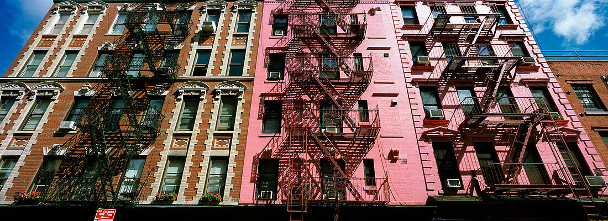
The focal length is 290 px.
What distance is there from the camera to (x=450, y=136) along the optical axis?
1359 cm

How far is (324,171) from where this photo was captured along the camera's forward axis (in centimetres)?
1338

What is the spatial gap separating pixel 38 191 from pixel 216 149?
7434 mm

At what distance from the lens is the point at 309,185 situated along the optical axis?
486 inches

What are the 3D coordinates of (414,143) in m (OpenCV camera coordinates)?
(5.15, 1.55, 13.58)

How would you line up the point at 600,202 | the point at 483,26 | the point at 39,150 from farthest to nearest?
the point at 483,26 > the point at 39,150 > the point at 600,202

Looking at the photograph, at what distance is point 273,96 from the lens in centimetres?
1532

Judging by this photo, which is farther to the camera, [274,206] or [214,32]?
[214,32]

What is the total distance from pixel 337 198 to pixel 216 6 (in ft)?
48.6

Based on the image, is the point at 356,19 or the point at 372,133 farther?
the point at 356,19

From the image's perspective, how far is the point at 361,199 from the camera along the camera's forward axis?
1192 centimetres

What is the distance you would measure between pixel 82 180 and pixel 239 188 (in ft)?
22.4

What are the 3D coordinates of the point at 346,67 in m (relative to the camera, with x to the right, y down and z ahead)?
(2.30, -2.36, 15.87)

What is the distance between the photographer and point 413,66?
52.3ft

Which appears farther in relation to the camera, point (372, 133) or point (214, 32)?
point (214, 32)

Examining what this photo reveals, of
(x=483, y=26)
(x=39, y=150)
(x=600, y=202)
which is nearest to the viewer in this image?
(x=600, y=202)

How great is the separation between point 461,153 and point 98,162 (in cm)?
1553

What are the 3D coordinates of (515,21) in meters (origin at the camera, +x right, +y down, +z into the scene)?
(13.05, -5.49, 17.98)

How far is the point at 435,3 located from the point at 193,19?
618 inches

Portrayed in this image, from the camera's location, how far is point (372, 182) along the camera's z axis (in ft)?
41.2

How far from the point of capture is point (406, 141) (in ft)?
44.9

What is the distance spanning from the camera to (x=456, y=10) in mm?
18609

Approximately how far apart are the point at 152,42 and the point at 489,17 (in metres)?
19.6
